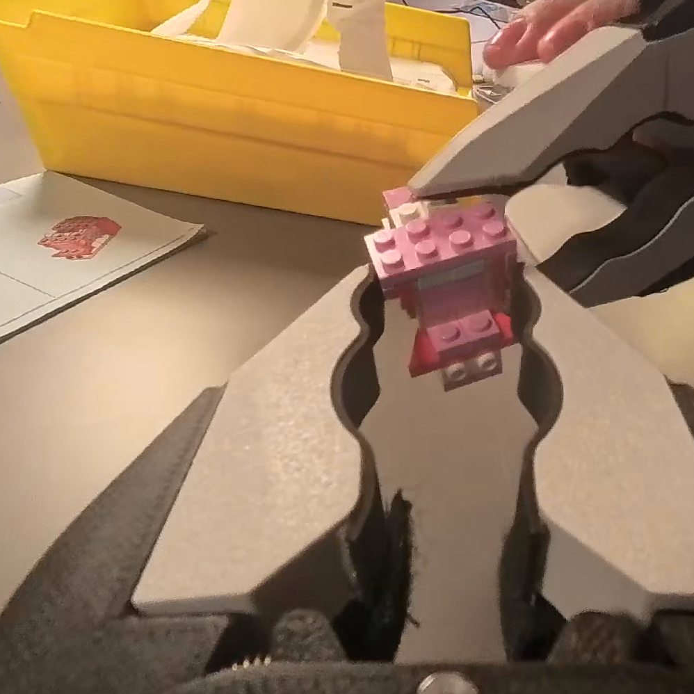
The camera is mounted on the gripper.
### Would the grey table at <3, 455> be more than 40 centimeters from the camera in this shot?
no

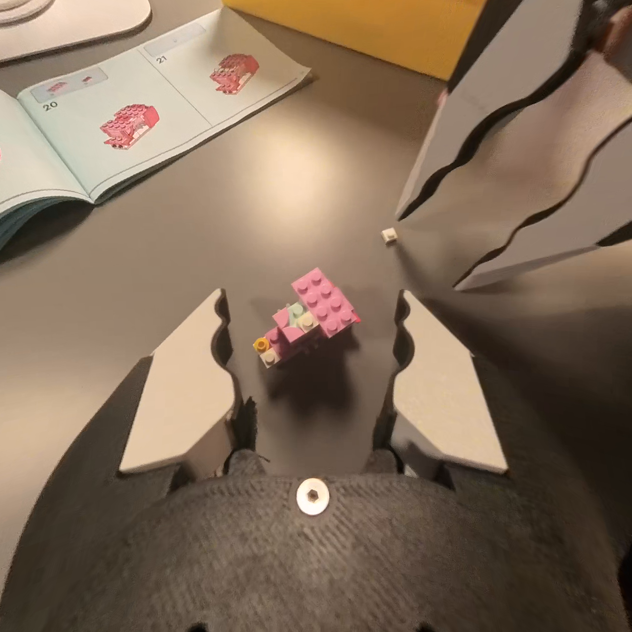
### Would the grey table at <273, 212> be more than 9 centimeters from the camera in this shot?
yes

